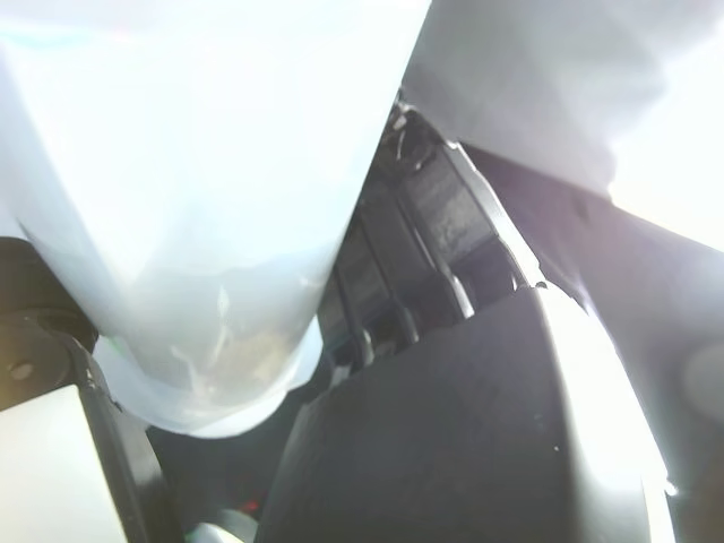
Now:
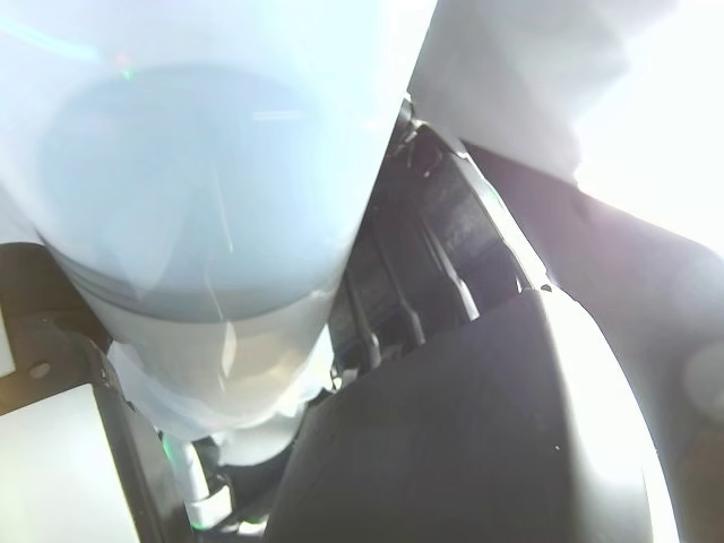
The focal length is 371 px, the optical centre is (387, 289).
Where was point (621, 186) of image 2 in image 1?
[654, 198]
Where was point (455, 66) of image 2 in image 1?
[493, 76]
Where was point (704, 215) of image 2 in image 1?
out of view
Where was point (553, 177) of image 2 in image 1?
[586, 186]
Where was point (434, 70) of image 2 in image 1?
[472, 79]
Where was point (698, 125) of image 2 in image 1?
out of view
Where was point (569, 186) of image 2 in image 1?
[602, 196]
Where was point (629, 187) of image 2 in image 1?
[662, 199]
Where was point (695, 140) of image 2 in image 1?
out of view
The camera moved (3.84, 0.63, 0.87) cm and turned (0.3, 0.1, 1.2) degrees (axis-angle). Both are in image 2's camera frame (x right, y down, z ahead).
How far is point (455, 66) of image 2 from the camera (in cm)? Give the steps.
Same point in image 1: (493, 76)
Lens distortion: small
Corrected for the turn = (493, 76) rotated by (-0.3, -0.1, -1.2) degrees = (488, 77)
Shift in x = 488 - 455 = 33 px
Pixels from centre = 488 - 387 = 101 px
Depth = (focal length · move right - pixels from centre · move ahead) / shift = (371 · 3.84 - 101 · 0.87) / 33 = (1424.64 - 87.87) / 33 = 1336.77 / 33 = 40.5 cm
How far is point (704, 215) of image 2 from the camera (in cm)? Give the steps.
Same point in image 1: out of view, so can't triangulate
Depth ≈ 35.8 cm
